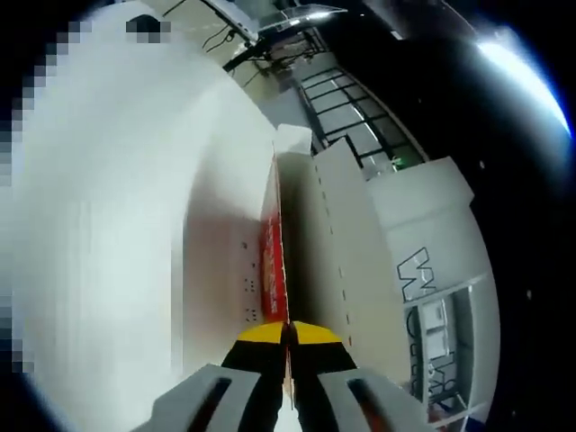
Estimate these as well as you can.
What's the depth of the spot at (x=427, y=276) in this frame?
Options: 3.6 feet | 2.2 feet | 5.9 feet
5.9 feet
Hey, which is nearer the camera, the spot at (x=340, y=122) or the spot at (x=131, y=232)?
Options: the spot at (x=340, y=122) | the spot at (x=131, y=232)
the spot at (x=131, y=232)
Is it more than 0.84 feet from the camera to the spot at (x=207, y=298)?
Options: Yes | No
No
